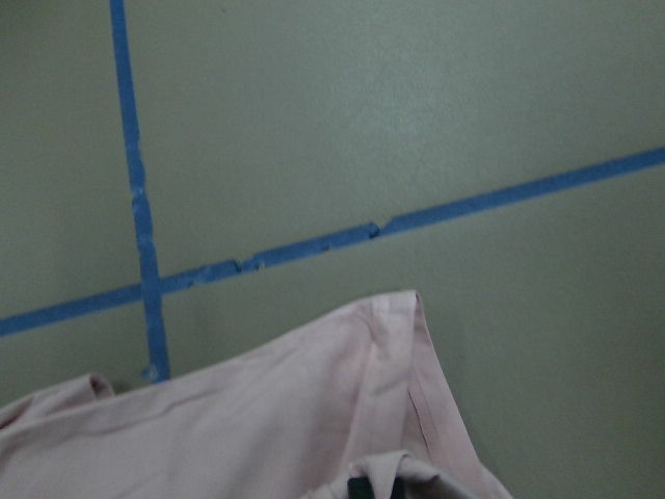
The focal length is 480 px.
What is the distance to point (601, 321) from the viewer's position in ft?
0.80

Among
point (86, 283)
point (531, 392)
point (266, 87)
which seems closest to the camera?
point (531, 392)

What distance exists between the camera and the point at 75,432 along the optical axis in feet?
0.76

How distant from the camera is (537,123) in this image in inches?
11.32

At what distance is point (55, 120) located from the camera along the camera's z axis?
12.07 inches

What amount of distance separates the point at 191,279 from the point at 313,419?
0.330ft

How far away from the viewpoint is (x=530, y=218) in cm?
26.6

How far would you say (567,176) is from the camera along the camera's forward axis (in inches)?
10.78

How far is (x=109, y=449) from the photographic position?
23.0 centimetres

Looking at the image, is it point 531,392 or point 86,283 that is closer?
point 531,392

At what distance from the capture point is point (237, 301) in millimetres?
258

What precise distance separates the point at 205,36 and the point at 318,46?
0.08 metres

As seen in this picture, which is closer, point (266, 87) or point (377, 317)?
point (377, 317)

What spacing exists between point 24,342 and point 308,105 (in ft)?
0.69

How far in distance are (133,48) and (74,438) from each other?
9.74 inches

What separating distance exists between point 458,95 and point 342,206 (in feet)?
0.34

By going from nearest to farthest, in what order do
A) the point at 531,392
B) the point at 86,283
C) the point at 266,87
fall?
the point at 531,392 → the point at 86,283 → the point at 266,87

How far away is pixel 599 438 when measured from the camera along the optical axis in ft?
0.74

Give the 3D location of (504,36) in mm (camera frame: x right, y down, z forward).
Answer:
(111, -137, 312)

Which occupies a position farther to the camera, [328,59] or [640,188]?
[328,59]

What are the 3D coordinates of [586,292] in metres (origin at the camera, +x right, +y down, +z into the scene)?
(0.132, 0.023, 0.250)

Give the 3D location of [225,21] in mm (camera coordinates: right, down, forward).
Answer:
(-74, -156, 330)

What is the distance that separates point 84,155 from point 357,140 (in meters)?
0.17
